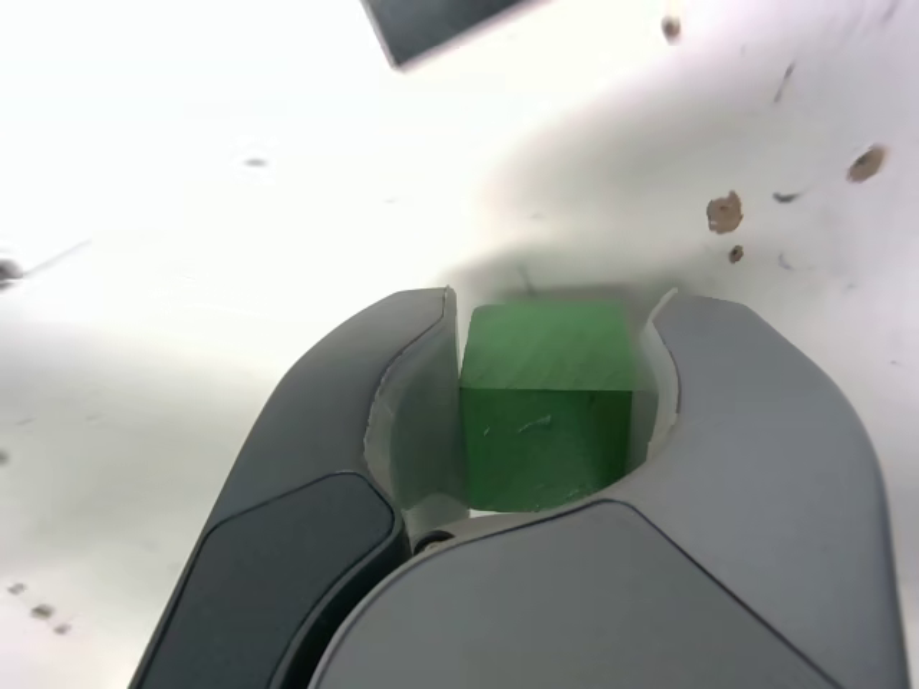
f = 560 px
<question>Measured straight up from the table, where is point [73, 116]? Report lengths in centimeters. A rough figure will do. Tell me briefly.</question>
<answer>It's 0 cm up.</answer>
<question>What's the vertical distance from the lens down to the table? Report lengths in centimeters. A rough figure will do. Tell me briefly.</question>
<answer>The camera is at 18 cm.</answer>
